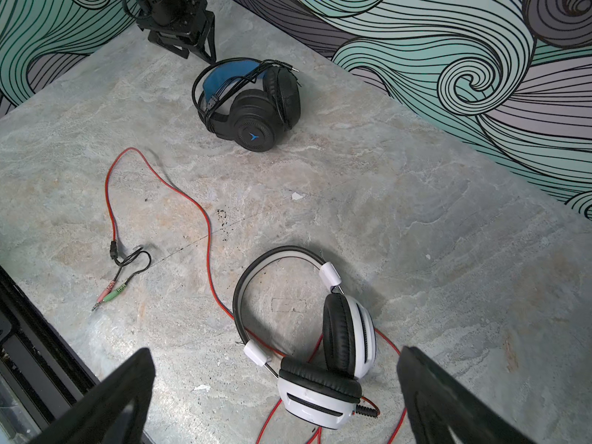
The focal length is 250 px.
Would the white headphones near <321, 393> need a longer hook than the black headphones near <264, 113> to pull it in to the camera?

No.

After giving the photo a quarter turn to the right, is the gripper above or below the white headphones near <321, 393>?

Above.

